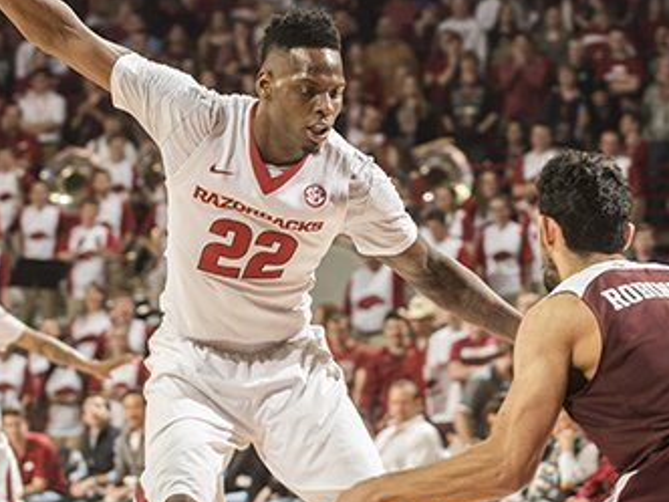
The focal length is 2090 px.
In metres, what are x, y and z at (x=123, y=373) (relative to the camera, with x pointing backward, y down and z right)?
(-16.27, 0.95, -1.63)

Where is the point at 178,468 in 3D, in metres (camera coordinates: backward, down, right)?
(-6.31, 0.65, -0.47)

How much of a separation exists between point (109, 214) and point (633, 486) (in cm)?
1395

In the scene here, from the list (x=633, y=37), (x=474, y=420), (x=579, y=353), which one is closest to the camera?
(x=579, y=353)

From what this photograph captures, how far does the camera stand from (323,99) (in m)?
6.57

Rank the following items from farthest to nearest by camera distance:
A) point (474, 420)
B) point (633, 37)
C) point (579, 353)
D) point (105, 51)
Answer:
1. point (633, 37)
2. point (474, 420)
3. point (105, 51)
4. point (579, 353)

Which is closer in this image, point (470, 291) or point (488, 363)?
point (470, 291)

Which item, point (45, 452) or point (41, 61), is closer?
point (45, 452)

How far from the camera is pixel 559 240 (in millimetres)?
5205

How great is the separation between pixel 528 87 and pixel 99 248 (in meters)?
4.06

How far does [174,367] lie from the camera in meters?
6.71

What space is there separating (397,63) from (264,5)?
2306mm

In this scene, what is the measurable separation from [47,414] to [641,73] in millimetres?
5998

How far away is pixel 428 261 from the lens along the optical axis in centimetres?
691

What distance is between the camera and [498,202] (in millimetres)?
16440

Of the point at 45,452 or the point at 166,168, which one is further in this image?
the point at 45,452

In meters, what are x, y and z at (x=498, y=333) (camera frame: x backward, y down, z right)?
(-6.70, 0.27, 0.53)

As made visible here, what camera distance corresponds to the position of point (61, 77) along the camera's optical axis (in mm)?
21967

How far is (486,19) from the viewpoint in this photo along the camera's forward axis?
789 inches

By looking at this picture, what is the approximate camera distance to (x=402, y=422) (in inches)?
535

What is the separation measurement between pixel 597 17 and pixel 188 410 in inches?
522

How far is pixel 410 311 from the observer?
1576cm

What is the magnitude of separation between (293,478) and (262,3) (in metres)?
15.3
